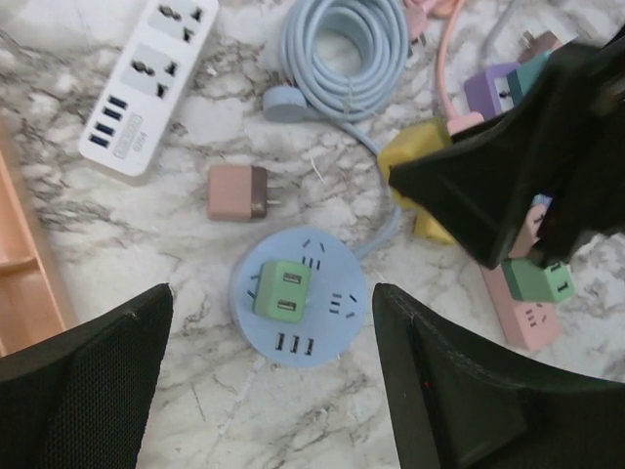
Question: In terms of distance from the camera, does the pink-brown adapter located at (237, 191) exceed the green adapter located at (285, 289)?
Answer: Yes

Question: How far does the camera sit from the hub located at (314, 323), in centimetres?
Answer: 32.8 cm

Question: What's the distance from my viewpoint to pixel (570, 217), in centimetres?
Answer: 17.6 cm

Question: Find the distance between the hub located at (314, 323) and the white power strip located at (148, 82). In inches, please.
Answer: 8.6 in

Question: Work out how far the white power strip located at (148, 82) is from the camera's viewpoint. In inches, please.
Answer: 11.9 in

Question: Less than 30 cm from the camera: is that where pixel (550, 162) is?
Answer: Yes

